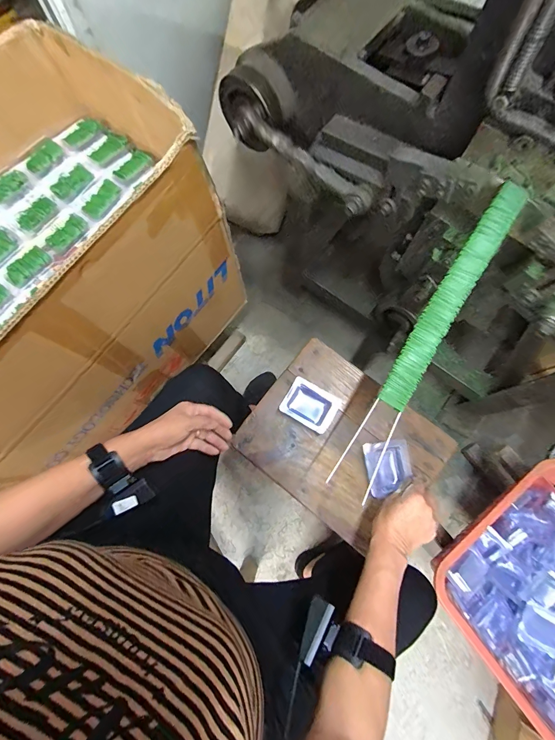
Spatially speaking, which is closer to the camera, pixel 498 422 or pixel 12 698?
pixel 12 698

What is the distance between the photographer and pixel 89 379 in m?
0.530

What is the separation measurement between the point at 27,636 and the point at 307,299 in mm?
1023

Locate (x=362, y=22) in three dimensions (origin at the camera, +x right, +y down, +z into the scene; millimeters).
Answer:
(132, -533, 536)

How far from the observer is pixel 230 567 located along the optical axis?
0.566 metres

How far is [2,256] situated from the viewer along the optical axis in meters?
0.519

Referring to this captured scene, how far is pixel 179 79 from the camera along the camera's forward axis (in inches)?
37.28

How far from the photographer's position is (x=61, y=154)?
0.571m

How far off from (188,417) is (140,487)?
0.110m

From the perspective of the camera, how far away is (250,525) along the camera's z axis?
1.000 metres

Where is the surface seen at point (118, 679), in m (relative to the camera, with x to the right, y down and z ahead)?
(-0.102, 0.200, 0.217)

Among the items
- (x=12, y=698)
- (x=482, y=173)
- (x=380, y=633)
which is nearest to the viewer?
(x=12, y=698)

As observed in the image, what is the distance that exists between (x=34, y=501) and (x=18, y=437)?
0.469ft

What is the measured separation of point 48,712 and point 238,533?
2.814ft

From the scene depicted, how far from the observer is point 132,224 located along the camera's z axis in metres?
0.422

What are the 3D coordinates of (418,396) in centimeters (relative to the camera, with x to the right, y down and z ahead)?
(47.6, 9.2, 112.8)

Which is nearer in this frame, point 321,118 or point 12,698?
point 12,698

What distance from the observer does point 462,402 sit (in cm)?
102.9

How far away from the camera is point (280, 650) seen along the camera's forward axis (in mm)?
478

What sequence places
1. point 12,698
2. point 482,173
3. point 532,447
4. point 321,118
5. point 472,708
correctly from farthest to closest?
1. point 532,447
2. point 472,708
3. point 321,118
4. point 482,173
5. point 12,698

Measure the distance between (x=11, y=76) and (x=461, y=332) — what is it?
1.277m

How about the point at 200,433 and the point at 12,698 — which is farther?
the point at 200,433

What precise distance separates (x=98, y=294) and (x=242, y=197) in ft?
2.273
